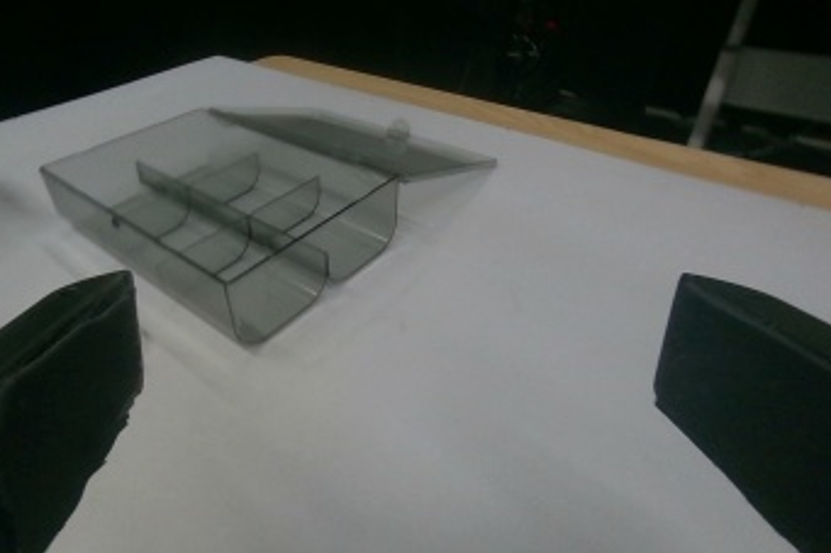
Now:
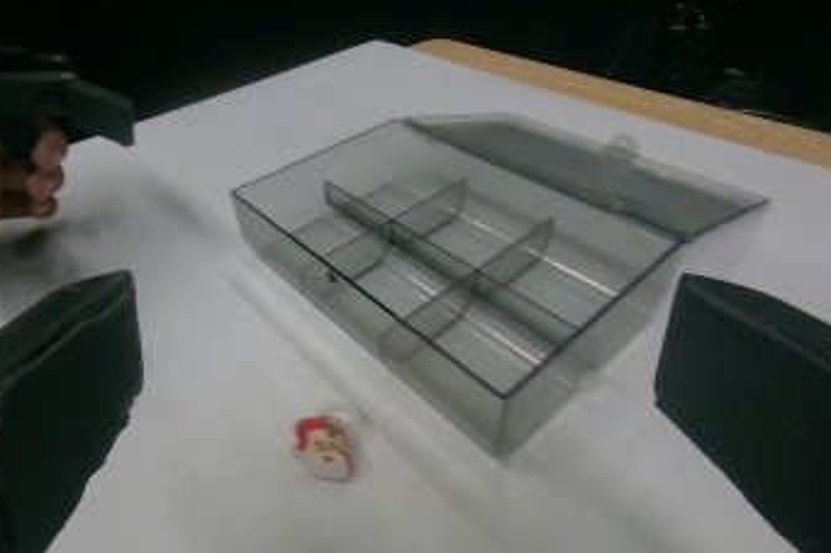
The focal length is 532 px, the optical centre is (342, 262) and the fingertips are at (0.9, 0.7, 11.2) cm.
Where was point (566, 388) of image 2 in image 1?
[310, 295]
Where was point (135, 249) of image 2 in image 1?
out of view
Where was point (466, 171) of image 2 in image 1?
[259, 148]
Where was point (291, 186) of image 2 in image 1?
[103, 166]
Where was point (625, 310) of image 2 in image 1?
[349, 231]
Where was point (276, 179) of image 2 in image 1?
[87, 158]
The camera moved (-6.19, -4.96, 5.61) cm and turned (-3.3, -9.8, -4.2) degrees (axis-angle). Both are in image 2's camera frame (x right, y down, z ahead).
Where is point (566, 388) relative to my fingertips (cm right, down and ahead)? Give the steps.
Match in image 1: (310, 295)
Lens distortion: small
Corrected for the turn = (310, 295) rotated by (3.3, 9.8, 4.2) degrees = (400, 265)
Disparity in x = 400 - 566 = -166 px
Pixels from centre = 400 - 342 = 58 px
Depth = (focal length * move right - pixels from centre * move ahead) / disparity = (532 * (-6.19) - 58 * 5.61) / (-166) = (-3293.08 - 325.38) / (-166) = -3618.46 / (-166) = 21.8 cm
Right of the camera = (x - centre x) * depth / focal length = (566 - 342) * 21.8 / 532 = 9.2 cm
Down from the camera = (y - centre y) * depth / focal length = (388 - 262) * 21.8 / 532 = 5.2 cm
Offset = (right, down, depth) - fingertips = (9.2, 5.2, 21.8) - (0.9, 0.7, 11.2) = (8.3, 4.5, 10.6) cm
Between the fingers? no
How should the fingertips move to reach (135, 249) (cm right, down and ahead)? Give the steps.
Match in image 1: out of view, so can't triangulate
Depth by eye: about 32.8 cm
Right of the camera = (x - centre x) * depth / focal length = (135 - 342) * 32.8 / 532 = -12.8 cm
Down from the camera = (y - centre y) * depth / focal length = (249 - 262) * 32.8 / 532 = -0.8 cm
Offset = (right, down, depth) - fingertips = (-12.8, -0.8, 32.8) - (0.9, 0.7, 11.2) = (-13.7, -1.5, 21.6) cm
Between the fingers? no
